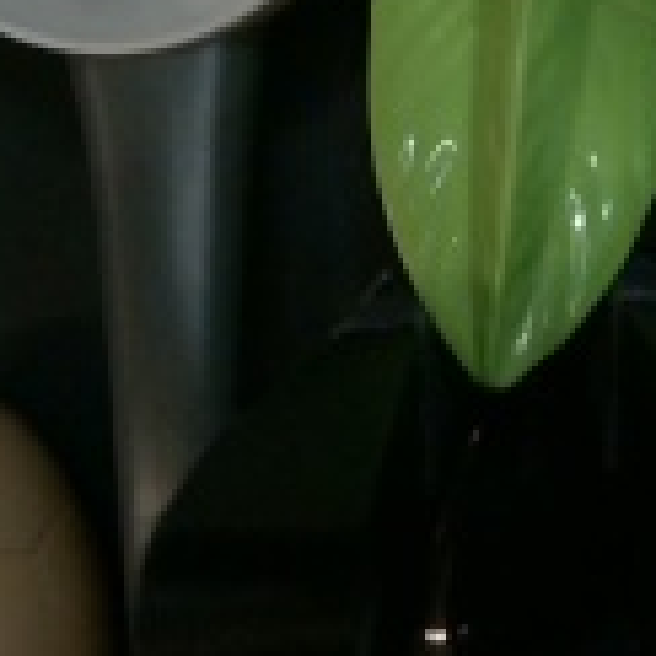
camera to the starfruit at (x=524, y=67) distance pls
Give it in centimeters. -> About 9.3 cm.
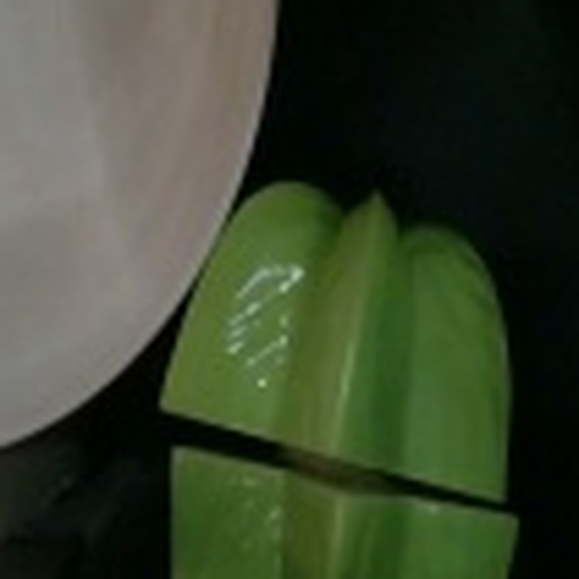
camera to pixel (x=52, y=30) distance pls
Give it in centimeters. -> About 15.1 cm.
